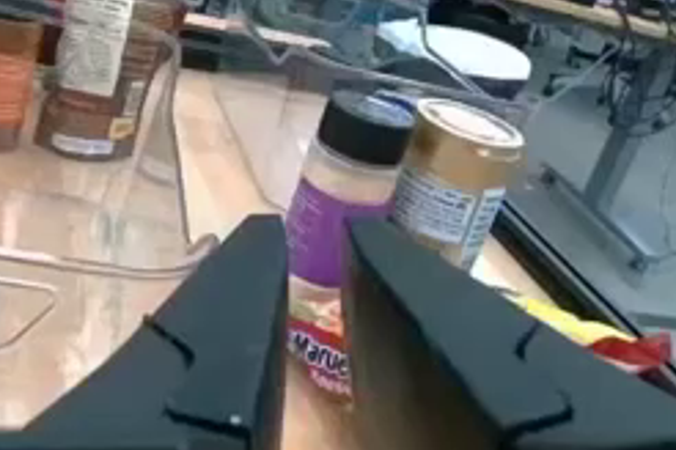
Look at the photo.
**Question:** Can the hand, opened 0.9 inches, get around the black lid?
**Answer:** Nope

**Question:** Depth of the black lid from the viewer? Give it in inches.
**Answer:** 16.6 inches

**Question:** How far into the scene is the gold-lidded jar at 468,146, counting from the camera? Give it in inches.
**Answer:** 17.2 inches

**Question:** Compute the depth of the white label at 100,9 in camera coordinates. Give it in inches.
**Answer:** 20.6 inches

